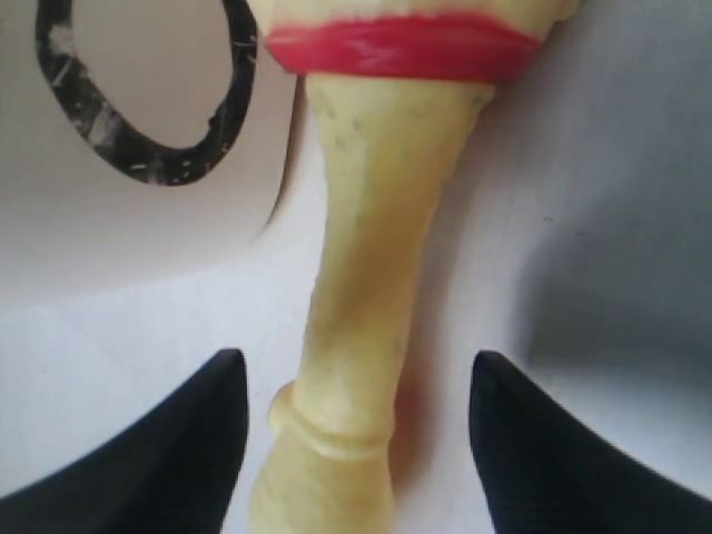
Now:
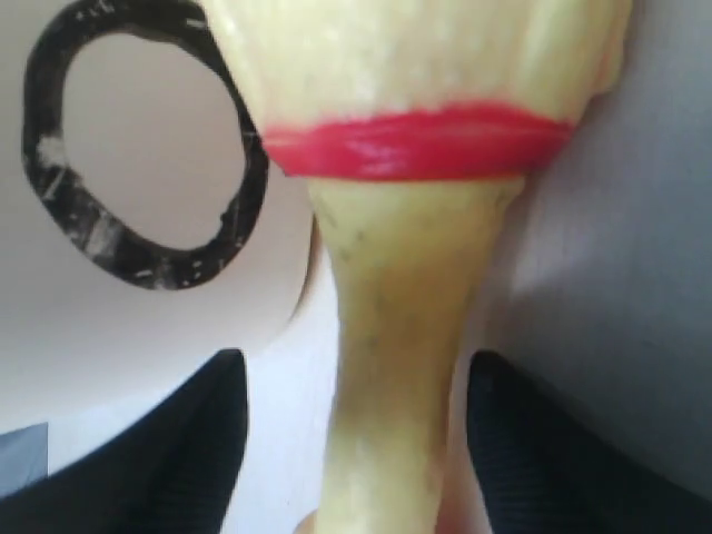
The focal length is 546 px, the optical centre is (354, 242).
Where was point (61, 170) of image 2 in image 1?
[69, 59]
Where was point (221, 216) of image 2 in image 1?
[209, 120]
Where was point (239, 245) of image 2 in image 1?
[224, 150]
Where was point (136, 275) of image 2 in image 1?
[132, 167]
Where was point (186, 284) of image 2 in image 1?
[176, 181]
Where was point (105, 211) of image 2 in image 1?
[106, 103]
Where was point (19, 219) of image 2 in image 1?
[30, 102]
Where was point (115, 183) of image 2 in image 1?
[116, 76]
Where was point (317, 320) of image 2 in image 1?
[288, 233]
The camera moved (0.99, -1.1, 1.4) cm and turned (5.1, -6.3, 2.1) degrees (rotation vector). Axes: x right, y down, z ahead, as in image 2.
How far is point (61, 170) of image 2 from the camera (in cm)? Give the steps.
Same point in image 1: (69, 59)
Lens distortion: small
Corrected for the turn = (69, 59) rotated by (-5.1, 6.3, -2.1) degrees = (142, 128)
Disparity in x = 142 - 61 = 81 px
Pixels from centre = 142 - 354 = -212 px
Depth = (focal length * move right - pixels from centre * move ahead) / disparity = (546 * 0.99 - (-212) * 1.4) / 81 = (540.54 - (-296.8)) / 81 = 837.34 / 81 = 10.3 cm
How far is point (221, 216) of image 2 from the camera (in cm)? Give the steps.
Same point in image 1: (209, 120)
Lens distortion: small
Corrected for the turn = (209, 120) rotated by (-5.1, 6.3, -2.1) degrees = (270, 176)
Disparity in x = 270 - 221 = 49 px
Pixels from centre = 270 - 354 = -84 px
Depth = (focal length * move right - pixels from centre * move ahead) / disparity = (546 * 0.99 - (-84) * 1.4) / 49 = (540.54 - (-117.6)) / 49 = 658.14 / 49 = 13.4 cm
